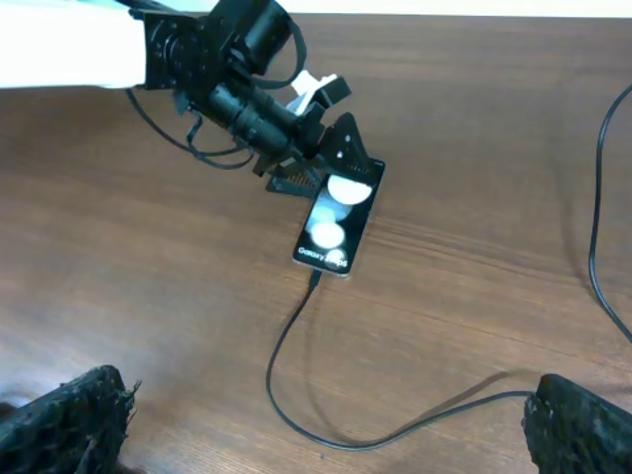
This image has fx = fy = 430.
gripper lateral delta to the phone - 0.3 in to the right
end effector to the phone axial - 16.8 in
